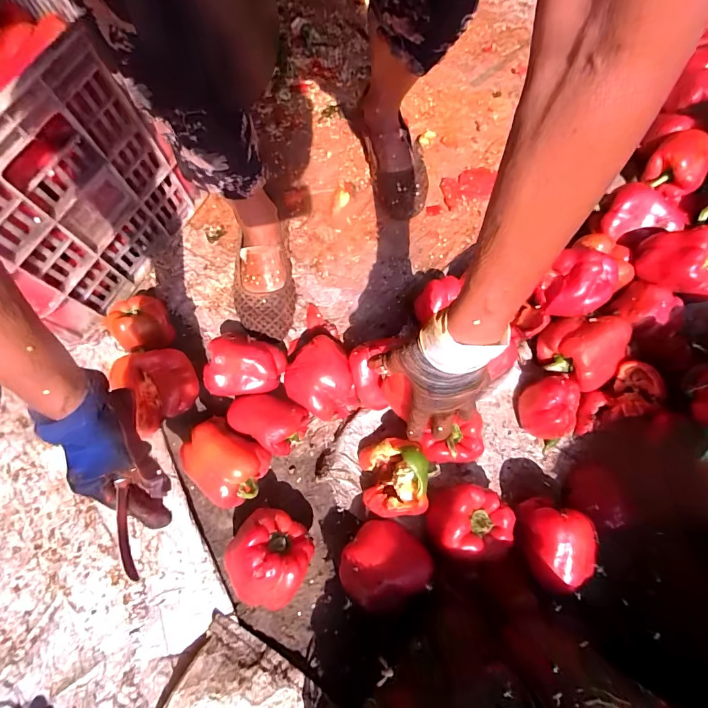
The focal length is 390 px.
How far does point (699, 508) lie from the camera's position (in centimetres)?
41.5

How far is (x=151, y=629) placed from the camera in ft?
1.558

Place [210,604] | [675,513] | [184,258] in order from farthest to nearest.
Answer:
[184,258] → [210,604] → [675,513]

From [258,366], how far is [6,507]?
0.397m

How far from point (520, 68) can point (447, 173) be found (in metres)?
0.304

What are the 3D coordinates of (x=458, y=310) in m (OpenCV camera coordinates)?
(0.085, -0.035, 0.316)

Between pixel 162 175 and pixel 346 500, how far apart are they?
535 millimetres

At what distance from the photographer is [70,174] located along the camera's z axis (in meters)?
0.454

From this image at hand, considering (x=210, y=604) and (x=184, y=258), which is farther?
(x=184, y=258)

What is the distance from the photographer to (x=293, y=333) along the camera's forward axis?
0.599m

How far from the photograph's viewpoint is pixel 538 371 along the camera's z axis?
57.0 centimetres

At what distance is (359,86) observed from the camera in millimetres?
762

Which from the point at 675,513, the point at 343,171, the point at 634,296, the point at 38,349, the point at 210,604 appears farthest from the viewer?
the point at 343,171

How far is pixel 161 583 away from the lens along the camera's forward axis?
0.492 meters

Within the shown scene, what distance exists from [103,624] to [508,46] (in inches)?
46.93

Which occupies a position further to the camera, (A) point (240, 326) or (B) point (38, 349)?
(A) point (240, 326)

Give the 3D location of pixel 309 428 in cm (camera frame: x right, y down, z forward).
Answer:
(-6.4, 10.7, 55.5)

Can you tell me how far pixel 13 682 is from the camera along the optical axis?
47.0cm

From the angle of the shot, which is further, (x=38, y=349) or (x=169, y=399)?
(x=169, y=399)

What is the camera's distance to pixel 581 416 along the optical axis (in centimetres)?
53.1

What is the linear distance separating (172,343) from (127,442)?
0.267m

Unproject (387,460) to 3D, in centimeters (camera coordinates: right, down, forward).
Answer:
(4.6, 14.6, 53.1)

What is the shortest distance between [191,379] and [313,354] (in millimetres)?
165
